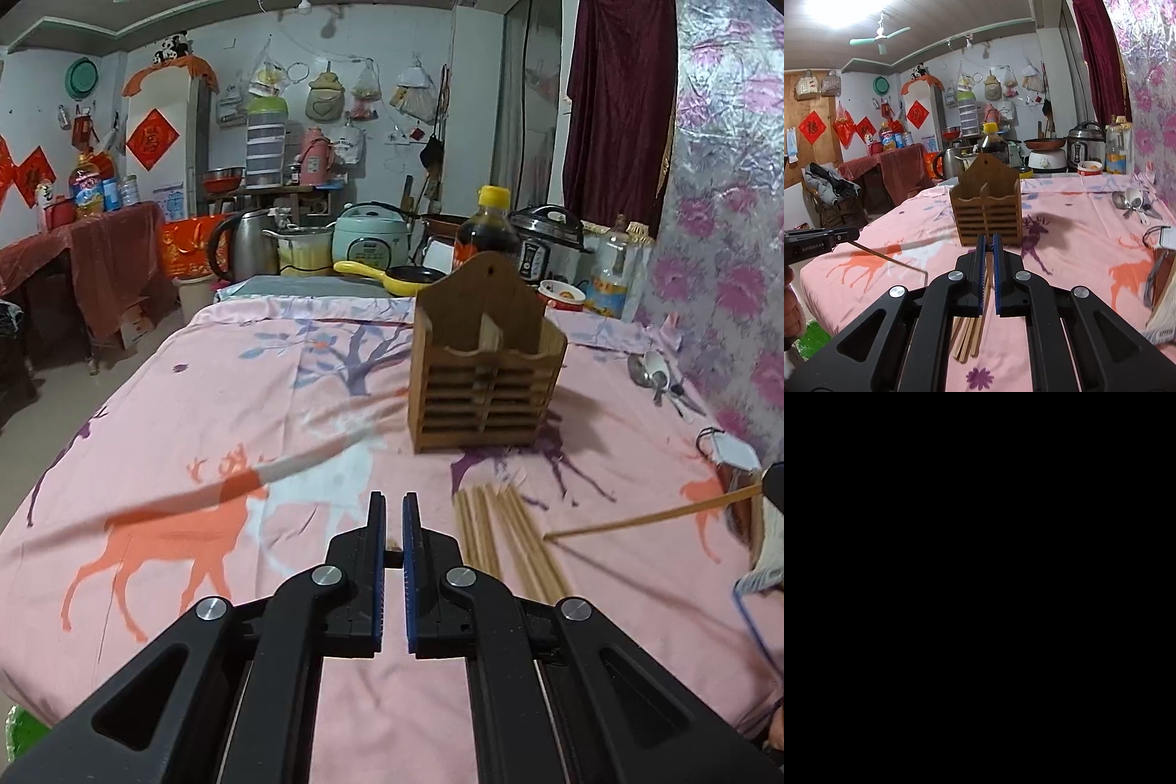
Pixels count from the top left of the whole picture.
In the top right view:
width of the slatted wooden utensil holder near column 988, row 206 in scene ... 5.9 in.
